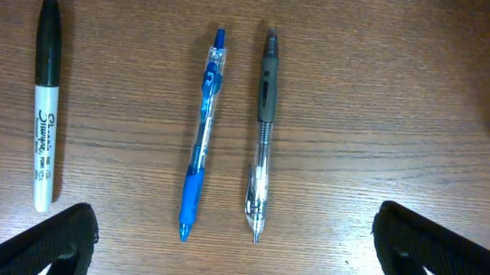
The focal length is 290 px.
The left/right gap between the gripper fingers and the black-capped white marker at (47, 58) measures 4.3 in left.
Relative to where the jaws point in the wrist view, the black-capped white marker at (47, 58) is 1.2 in up.
To bring the fingertips to the blue pen at (217, 51), the gripper must move 0.5 in left, 1.2 in up and 3.9 in forward.
Ignoring sideways offset, the grey pen at (257, 191) is ahead of the fingertips along the gripper's axis by 3.1 in.
The depth of the black-capped white marker at (47, 58) is 6.5 in.
Aligning the TCP with the grey pen at (257, 191) requires a shift to the right.
